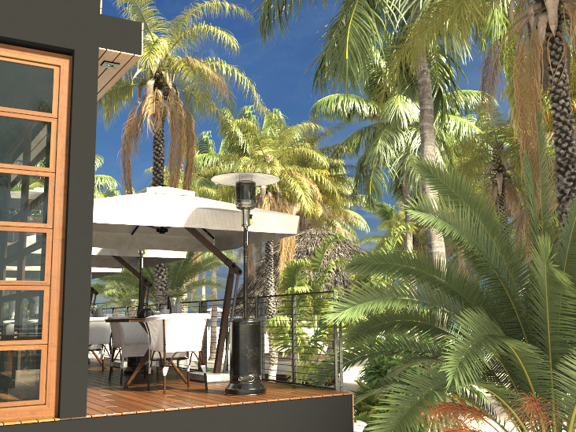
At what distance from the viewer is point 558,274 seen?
18.3 ft

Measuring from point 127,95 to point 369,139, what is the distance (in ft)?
48.7

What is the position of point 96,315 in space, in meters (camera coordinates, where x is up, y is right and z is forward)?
(-1.55, -2.99, 11.13)

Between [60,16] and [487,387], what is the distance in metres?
5.02

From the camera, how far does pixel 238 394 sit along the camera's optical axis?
6.67 metres

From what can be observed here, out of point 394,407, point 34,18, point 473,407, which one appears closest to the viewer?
point 34,18

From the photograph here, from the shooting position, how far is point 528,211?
852cm

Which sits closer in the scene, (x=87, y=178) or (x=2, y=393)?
(x=2, y=393)

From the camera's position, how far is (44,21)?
18.8ft

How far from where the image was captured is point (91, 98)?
5.84m

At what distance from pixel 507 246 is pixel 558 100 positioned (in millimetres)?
3289

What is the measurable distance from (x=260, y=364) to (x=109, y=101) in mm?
18228

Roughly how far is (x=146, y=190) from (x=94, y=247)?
213cm

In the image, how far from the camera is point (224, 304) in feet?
28.4

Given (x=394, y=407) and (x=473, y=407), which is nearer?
(x=394, y=407)

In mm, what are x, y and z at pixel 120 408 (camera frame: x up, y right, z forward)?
(-1604, -1388, 5908)

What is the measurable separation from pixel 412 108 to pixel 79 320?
25909 mm

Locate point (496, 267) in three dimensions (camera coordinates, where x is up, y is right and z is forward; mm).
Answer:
(-544, 2210, 7310)

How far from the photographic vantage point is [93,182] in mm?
5754

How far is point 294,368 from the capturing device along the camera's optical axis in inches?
302

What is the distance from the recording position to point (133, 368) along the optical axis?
9.55m

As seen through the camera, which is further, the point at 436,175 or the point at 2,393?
the point at 436,175

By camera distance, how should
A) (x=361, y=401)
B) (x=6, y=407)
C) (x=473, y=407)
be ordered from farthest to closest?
(x=361, y=401) → (x=473, y=407) → (x=6, y=407)
